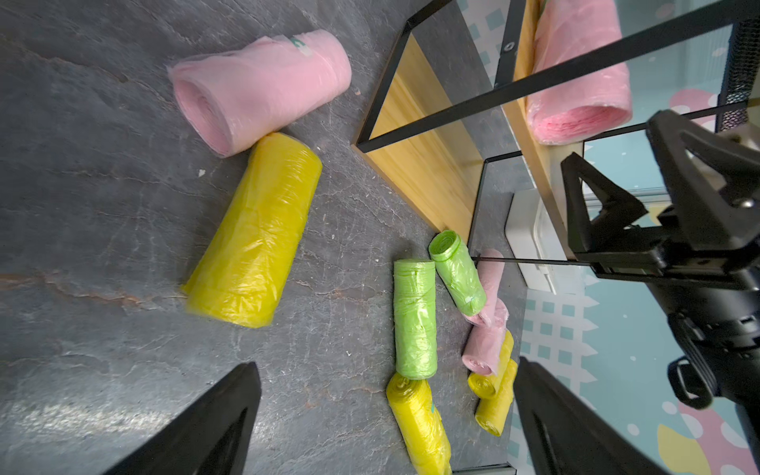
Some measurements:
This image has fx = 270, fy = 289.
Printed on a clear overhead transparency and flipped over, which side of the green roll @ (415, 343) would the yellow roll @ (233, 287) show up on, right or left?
right

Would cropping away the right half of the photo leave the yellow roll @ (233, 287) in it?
yes

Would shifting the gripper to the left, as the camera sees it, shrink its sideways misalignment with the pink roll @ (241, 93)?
yes

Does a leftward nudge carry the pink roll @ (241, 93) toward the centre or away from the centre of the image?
away from the centre

